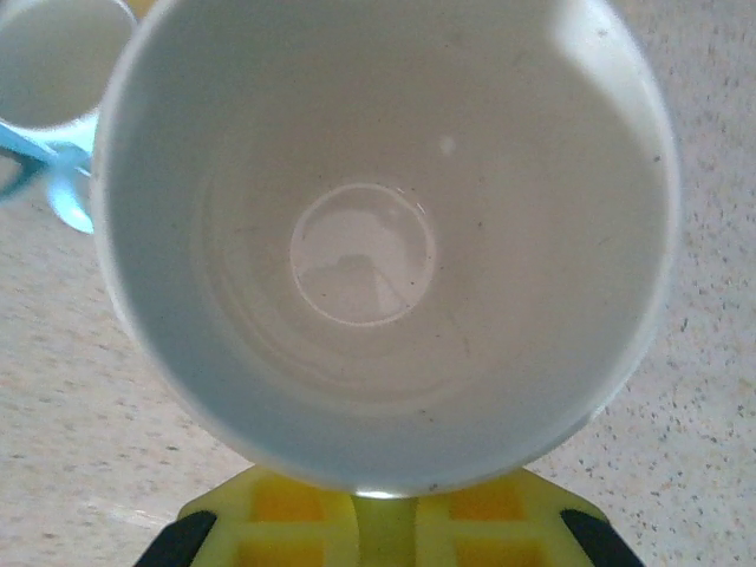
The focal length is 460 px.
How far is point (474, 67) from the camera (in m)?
0.088
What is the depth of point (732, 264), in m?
0.281
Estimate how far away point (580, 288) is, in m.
0.081
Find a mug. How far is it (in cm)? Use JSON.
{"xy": [386, 219], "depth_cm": 15.0}
